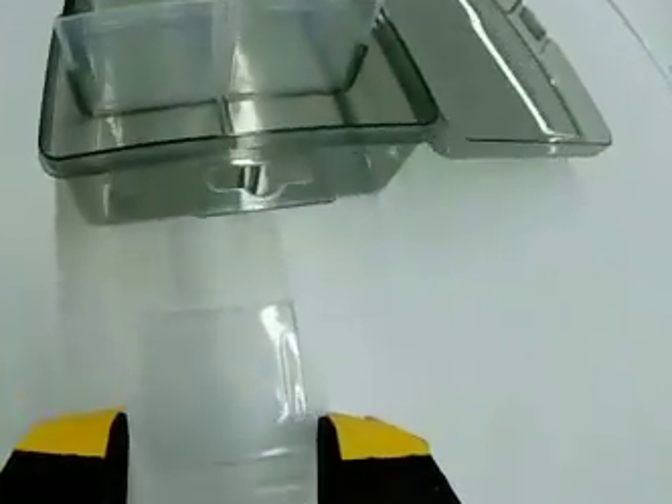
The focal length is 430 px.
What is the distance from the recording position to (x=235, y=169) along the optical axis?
0.116 metres

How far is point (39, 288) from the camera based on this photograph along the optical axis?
11.7 cm

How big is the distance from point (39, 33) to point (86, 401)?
0.175 m

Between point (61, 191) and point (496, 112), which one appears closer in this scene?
point (61, 191)

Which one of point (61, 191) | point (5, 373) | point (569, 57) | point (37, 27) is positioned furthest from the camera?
point (569, 57)

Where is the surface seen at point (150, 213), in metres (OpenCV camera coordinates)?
(-0.062, -0.013, 0.135)

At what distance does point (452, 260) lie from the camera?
0.162m

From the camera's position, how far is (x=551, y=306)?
0.168 meters

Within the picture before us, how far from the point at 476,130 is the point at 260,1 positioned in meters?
0.087

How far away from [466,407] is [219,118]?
143mm

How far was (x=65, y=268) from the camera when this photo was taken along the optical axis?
12.2 cm

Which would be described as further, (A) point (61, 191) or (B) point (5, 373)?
(A) point (61, 191)

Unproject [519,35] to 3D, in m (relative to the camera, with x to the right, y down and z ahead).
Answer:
(0.105, -0.110, 0.194)

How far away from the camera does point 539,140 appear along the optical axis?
153 mm

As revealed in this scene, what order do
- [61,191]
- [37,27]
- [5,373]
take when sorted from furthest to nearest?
[37,27] > [61,191] > [5,373]

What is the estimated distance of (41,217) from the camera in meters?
0.125

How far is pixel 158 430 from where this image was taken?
11.4 centimetres

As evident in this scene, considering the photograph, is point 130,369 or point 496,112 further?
point 496,112

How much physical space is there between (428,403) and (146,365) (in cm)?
9.4

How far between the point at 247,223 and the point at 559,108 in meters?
0.153

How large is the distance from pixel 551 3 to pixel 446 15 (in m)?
0.185

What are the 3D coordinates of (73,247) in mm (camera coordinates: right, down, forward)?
(-88, -1, 125)

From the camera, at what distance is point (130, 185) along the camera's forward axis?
111 mm
